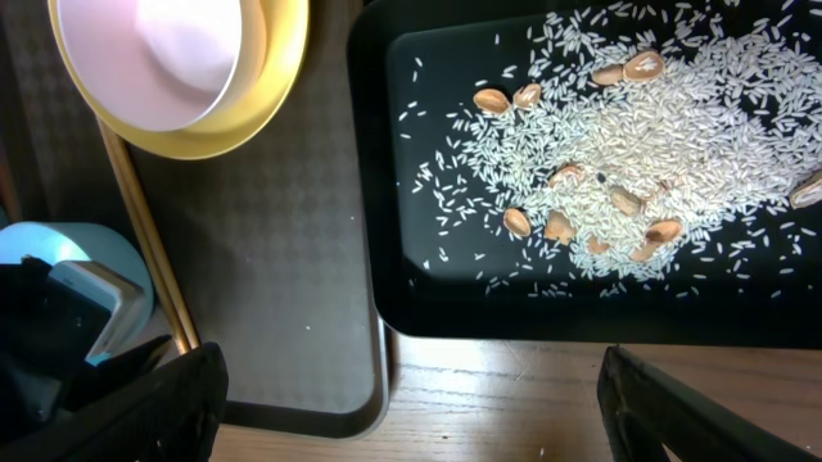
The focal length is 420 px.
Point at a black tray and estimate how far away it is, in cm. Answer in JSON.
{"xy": [448, 295], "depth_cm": 27.9}
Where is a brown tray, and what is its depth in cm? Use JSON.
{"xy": [284, 282], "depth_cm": 30.4}
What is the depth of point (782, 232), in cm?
22.4
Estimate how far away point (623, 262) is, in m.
0.246
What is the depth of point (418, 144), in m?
0.260
